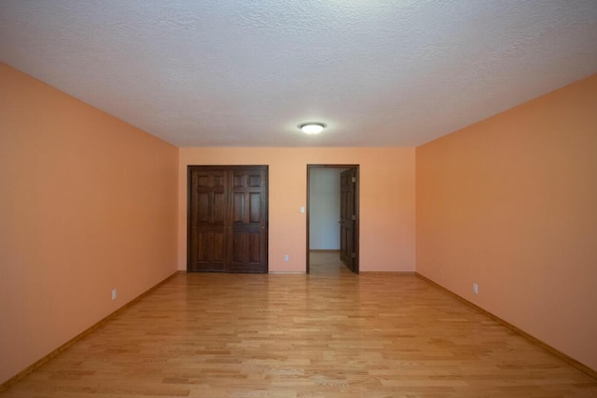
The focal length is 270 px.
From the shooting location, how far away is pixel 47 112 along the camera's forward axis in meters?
2.35

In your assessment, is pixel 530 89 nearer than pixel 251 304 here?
Yes

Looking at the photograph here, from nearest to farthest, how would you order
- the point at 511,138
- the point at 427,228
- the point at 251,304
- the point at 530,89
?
the point at 530,89, the point at 511,138, the point at 251,304, the point at 427,228

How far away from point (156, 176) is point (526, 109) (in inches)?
195

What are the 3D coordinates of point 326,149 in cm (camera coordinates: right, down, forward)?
(54, -94, 522)

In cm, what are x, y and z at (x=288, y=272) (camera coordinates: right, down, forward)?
(-19, 142, 521)

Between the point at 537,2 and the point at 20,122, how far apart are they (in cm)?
350

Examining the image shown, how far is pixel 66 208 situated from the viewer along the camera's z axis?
256 centimetres

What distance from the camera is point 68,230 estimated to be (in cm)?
259

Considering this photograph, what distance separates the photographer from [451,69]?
206cm

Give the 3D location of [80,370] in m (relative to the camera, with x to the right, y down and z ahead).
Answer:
(-1.80, 1.42, 2.22)

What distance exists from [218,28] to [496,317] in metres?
4.01

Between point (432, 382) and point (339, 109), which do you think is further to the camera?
point (339, 109)

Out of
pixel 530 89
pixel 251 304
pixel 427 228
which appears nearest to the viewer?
pixel 530 89

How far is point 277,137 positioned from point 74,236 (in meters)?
2.86

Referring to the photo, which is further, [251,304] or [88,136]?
[251,304]

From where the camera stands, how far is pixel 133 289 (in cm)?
369

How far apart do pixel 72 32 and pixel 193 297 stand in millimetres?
3362

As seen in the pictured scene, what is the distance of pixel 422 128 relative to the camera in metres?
3.79

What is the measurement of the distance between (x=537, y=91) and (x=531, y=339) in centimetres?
241

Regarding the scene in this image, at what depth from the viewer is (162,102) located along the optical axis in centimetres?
276

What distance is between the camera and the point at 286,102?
109 inches

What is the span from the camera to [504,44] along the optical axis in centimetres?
173
